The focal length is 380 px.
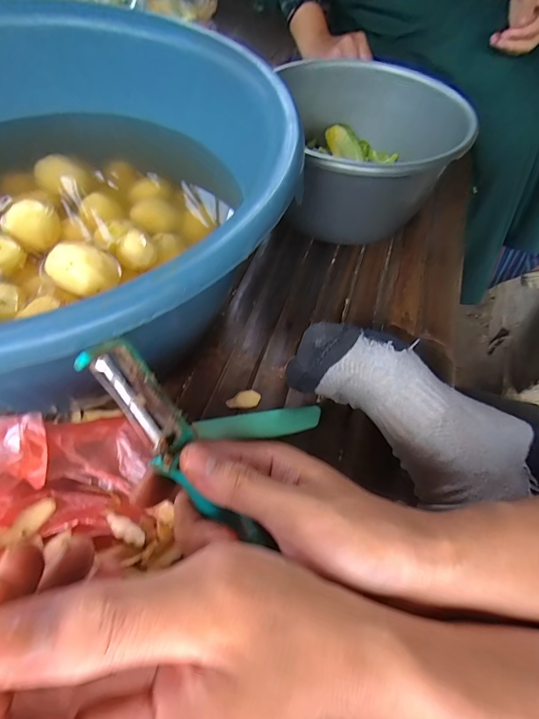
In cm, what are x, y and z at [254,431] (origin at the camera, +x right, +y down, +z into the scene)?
(-1.3, 6.0, 32.0)

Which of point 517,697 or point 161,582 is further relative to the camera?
point 517,697

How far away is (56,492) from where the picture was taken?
217 mm

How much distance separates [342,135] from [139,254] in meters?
0.35

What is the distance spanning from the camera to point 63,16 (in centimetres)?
36.1

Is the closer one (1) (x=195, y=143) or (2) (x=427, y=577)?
(2) (x=427, y=577)

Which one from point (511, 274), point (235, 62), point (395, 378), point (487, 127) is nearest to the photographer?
point (395, 378)

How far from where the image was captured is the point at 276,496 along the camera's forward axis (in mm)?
163

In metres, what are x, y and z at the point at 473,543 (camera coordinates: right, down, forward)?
(0.098, 0.088, 0.184)

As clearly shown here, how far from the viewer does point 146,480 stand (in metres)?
0.17

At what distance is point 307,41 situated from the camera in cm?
64.2

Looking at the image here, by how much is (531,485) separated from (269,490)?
22.6 centimetres

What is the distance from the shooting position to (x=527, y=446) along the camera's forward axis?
28.9cm

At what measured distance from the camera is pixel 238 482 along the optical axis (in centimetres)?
16.6

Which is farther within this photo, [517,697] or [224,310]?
[224,310]

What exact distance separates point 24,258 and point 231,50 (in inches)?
9.80

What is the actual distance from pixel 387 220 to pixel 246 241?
279mm

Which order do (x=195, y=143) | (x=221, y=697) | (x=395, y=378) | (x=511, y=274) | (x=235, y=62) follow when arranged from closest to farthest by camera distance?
(x=221, y=697)
(x=395, y=378)
(x=235, y=62)
(x=195, y=143)
(x=511, y=274)

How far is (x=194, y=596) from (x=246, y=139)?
35.3 centimetres

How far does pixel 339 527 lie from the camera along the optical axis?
0.533 feet

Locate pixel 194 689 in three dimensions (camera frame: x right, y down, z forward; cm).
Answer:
(-2.0, 8.8, 10.3)

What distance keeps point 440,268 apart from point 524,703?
17.13 inches

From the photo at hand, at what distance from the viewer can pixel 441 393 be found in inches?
11.00
